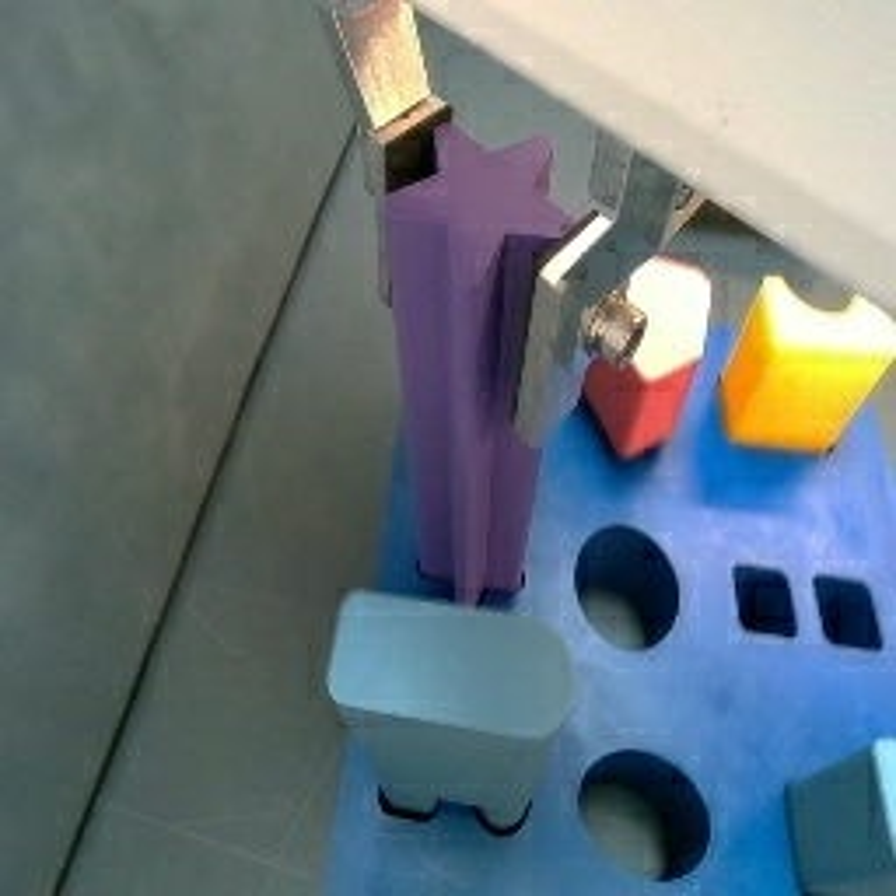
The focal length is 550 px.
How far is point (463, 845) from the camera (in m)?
0.19
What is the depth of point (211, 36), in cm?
37.3
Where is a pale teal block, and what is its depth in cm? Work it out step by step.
Pixel: (449, 698)
Opposite edges: (330, 687), (557, 732)
Apparent span = sqrt((557 - 330)**2 + (732 - 687)**2) = 231 px
True span ~ 4.9 cm
Distance = focal length * true span / apparent span = 550 * 4.9 / 231 = 11.7 cm
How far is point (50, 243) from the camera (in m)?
0.28
